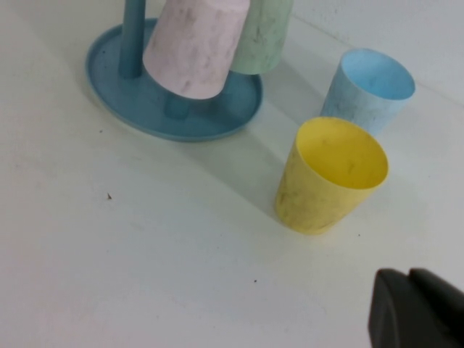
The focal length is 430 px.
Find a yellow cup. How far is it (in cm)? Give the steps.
Pixel: (337, 164)
Edge pixels: (313, 233), (353, 124)
Size in the image = √((353 - 313)² + (233 - 124)²) = 116 px
Physical size ≈ 10.0 cm
Distance = focal length × physical size / size in the image = 430 × 10.0 / 116 = 37.1 cm
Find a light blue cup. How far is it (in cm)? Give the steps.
Pixel: (357, 90)
Edge pixels: (333, 77), (405, 104)
Size in the image = √((405 - 333)² + (104 - 77)²) = 77 px
Physical size ≈ 7.1 cm
Distance = focal length × physical size / size in the image = 430 × 7.1 / 77 = 39.6 cm
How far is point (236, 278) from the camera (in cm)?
34.7
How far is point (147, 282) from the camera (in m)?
0.328
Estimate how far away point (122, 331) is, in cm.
30.1
